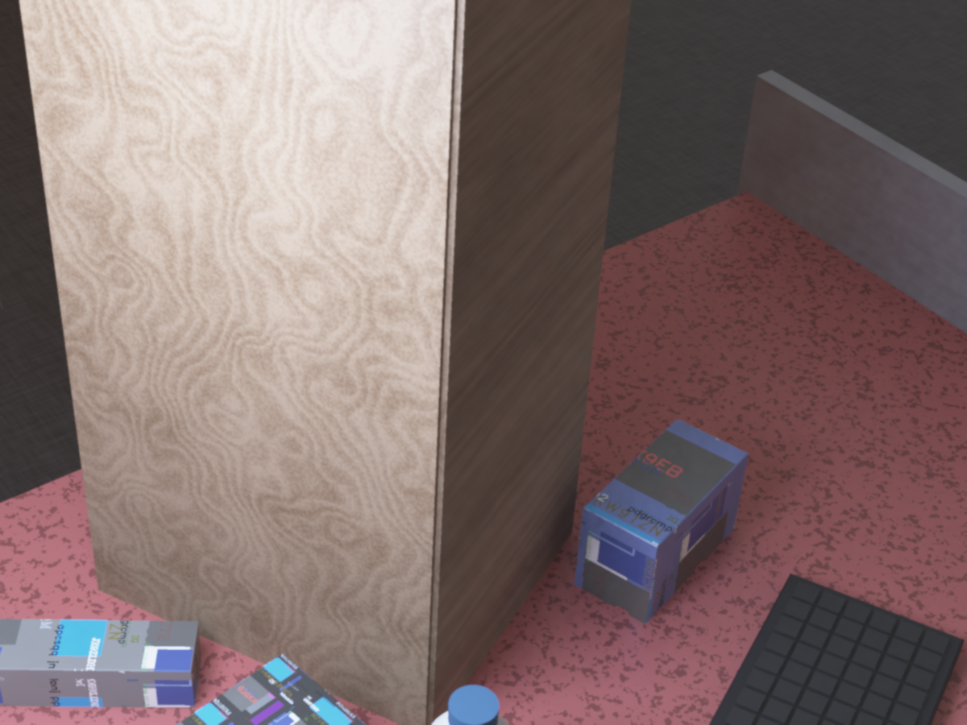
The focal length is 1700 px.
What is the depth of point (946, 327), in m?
1.51
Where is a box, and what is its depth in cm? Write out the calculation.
Position in the image: (659, 519)
Opposite edges: (589, 593), (728, 444)
Span in pixels = sqrt((728 - 589)^2 + (593 - 444)^2) = 204 px
True span ≈ 15.0 cm
Distance = focal length * true span / span in pixels = 1700 * 15.0 / 204 = 125.0 cm
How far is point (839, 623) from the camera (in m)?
1.20
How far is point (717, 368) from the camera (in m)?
1.45
